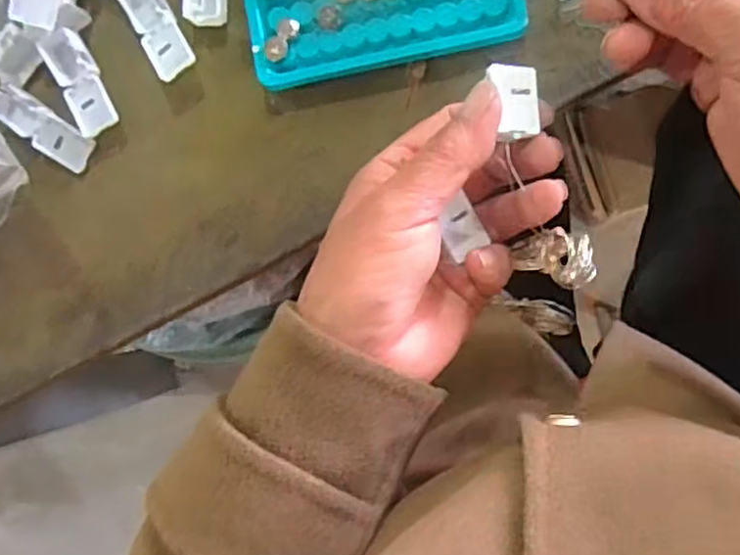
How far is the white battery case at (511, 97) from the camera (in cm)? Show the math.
Edges: (508, 64), (516, 140)
Physical span ≈ 2.9 cm
Span in pixels = sqrt((516 - 508)^2 + (140 - 64)^2) = 76 px
Focal length ≈ 680 px
Distance from the camera = focal length * physical span / span in pixels = 680 * 2.9 / 76 = 25.9 cm
